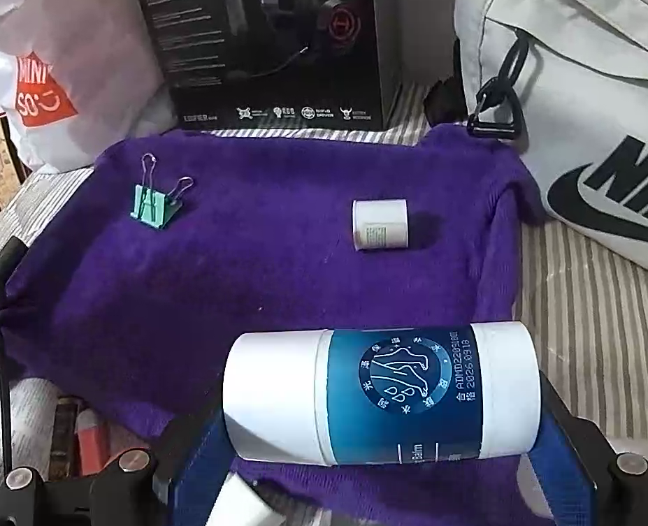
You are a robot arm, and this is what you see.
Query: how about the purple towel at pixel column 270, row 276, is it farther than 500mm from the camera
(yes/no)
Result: No
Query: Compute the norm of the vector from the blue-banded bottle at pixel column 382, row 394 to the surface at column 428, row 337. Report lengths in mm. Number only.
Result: 18
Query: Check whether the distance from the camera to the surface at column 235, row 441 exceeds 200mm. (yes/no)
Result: No
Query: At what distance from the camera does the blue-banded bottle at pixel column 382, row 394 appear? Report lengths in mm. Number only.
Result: 90
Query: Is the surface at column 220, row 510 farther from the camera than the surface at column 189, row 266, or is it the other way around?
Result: surface at column 189, row 266
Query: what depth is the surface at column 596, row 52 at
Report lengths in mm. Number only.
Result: 172
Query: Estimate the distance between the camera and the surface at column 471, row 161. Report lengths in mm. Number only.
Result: 250
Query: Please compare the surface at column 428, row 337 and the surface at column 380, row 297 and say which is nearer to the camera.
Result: surface at column 428, row 337
